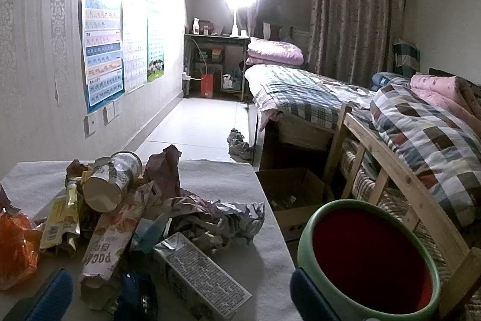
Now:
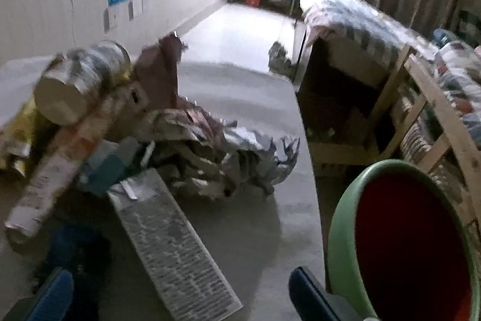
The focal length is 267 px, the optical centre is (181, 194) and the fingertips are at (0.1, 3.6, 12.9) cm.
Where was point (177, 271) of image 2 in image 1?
[208, 283]
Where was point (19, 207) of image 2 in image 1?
[90, 264]
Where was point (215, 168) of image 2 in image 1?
[215, 227]
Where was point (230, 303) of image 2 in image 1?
[244, 295]
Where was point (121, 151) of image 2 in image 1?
[158, 223]
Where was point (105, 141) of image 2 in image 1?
[143, 219]
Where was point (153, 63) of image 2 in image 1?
[160, 167]
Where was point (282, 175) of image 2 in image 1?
[256, 227]
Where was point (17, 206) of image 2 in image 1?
[88, 264]
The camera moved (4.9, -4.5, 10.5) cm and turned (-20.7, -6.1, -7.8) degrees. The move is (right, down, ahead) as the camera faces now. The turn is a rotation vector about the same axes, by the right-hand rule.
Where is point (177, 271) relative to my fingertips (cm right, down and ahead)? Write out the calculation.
Same point in image 1: (208, 283)
Lens distortion: small
With the camera's turn undone = (208, 283) rotated by (20.7, 6.1, 7.8) degrees = (230, 189)
Shift in y = 189 - 271 = -82 px
Pixels from centre = 189 - 194 = -5 px
Depth = (focal length × move down - pixels from centre × move ahead) / shift = (267 × (-4.5) - (-5) × 10.5) / (-82) = (-1201.5 - (-52.5)) / (-82) = -1149 / (-82) = 14.0 cm
Right of the camera = (x - centre x) × depth / focal length = (177 - 181) × 14.0 / 267 = -0.2 cm
Down from the camera = (y - centre y) × depth / focal length = (271 - 194) × 14.0 / 267 = 4.0 cm
Offset = (right, down, depth) - fingertips = (-0.2, 4.0, 14.0) - (0.1, 3.6, 12.9) = (-0.3, 0.4, 1.1) cm
Between the fingers? maybe
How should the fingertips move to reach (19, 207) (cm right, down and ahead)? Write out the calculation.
Same point in image 1: (90, 264)
Lens distortion: too large to triangulate
Depth ≈ 16.5 cm
Right of the camera ≈ -11.6 cm
Down from the camera ≈ 0.9 cm
Offset = (right, down, depth) - fingertips = (-11.6, 0.9, 16.5) - (0.1, 3.6, 12.9) = (-11.7, -2.7, 3.6) cm
Between the fingers? no
